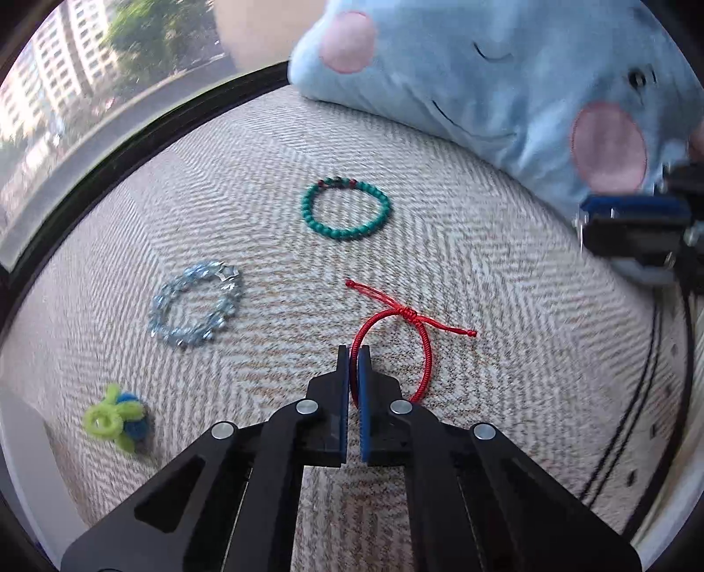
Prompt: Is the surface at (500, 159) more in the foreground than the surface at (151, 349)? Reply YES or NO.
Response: NO

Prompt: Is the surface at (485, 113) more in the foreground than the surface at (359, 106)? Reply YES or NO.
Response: YES

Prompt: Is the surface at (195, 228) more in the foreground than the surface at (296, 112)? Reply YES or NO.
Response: YES

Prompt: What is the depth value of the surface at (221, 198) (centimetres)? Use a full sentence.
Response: The photo places the surface at (221, 198) at a depth of 19.6 centimeters.

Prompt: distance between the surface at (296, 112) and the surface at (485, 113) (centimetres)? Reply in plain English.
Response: Straight-line distance, the surface at (296, 112) to the surface at (485, 113): 21.3 centimeters.

